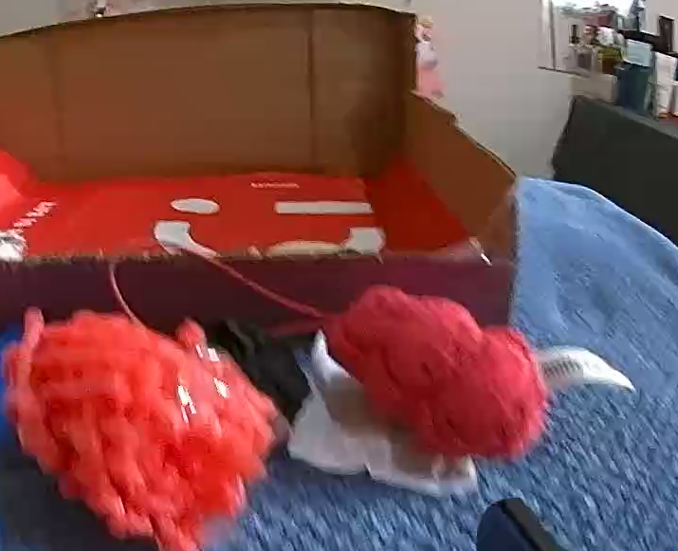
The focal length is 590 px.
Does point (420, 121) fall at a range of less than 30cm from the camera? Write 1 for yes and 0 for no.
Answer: 0
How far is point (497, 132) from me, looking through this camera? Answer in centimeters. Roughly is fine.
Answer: 138cm.
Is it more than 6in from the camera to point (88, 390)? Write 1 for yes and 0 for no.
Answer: 0
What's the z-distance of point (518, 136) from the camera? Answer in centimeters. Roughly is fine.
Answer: 138cm.
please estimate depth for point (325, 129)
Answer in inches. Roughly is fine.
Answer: 17in.
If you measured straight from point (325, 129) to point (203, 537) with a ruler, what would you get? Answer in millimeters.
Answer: 356mm.
